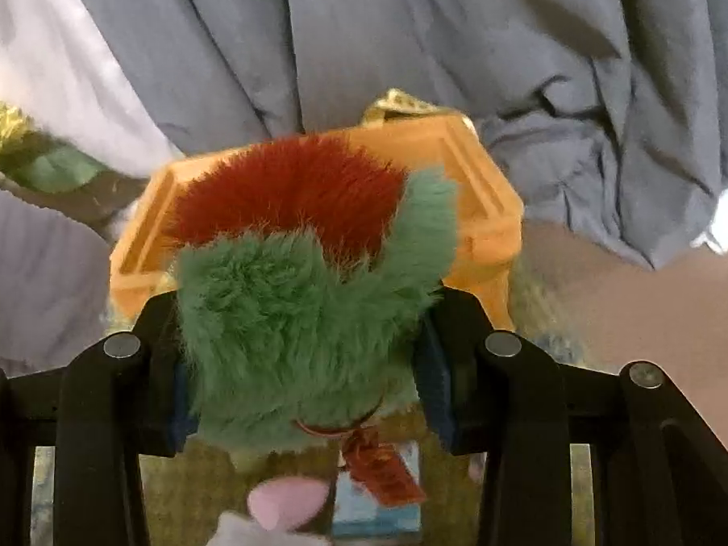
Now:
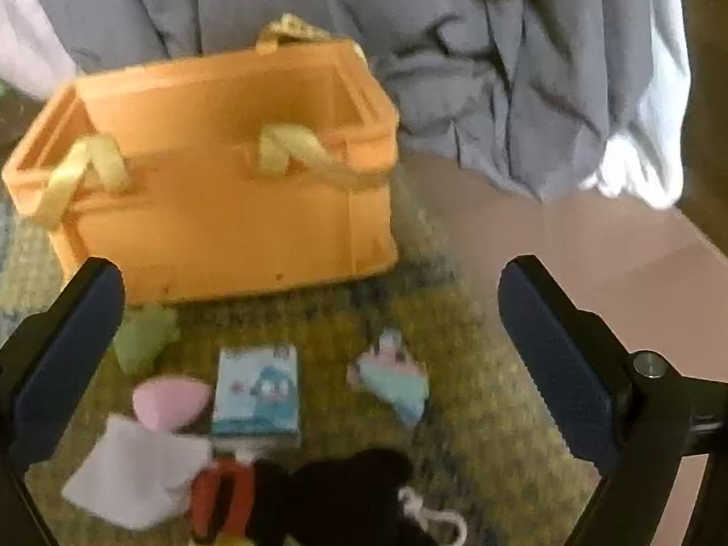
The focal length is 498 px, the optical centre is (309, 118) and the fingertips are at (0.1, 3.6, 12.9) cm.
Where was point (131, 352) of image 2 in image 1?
[244, 452]
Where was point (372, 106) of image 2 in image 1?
[492, 191]
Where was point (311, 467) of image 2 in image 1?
out of view
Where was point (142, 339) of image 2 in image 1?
[255, 438]
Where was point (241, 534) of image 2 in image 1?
out of view
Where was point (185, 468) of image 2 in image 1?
out of view
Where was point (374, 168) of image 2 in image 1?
[498, 260]
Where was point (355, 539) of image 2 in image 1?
out of view
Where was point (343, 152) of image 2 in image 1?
[469, 247]
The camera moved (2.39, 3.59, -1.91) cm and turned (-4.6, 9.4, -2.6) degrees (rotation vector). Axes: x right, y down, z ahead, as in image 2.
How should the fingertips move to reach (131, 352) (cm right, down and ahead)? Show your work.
Match in image 1: (244, 452)
Lens distortion: too large to triangulate
Estimated depth ≈ 29.6 cm
Right of the camera ≈ -12.1 cm
Down from the camera ≈ 16.0 cm
From the fingertips = (right, down, depth) - fingertips = (-12.1, 16.0, 29.6) - (0.1, 3.6, 12.9) = (-12.2, 12.4, 16.7) cm
Would the fingertips close on that exact spot? no
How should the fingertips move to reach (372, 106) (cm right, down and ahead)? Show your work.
Match in image 1: (492, 191)
Lens distortion: too large to triangulate
Estimated depth ≈ 36.0 cm
Right of the camera = (x - centre x) × depth / focal length = (372 - 309) × 36.0 / 498 = 4.6 cm
Down from the camera = (y - centre y) × depth / focal length = (106 - 118) × 36.0 / 498 = -0.9 cm
From the fingertips = (right, down, depth) - fingertips = (4.6, -0.9, 36.0) - (0.1, 3.6, 12.9) = (4.5, -4.5, 23.1) cm
Would the fingertips close on that exact spot? no
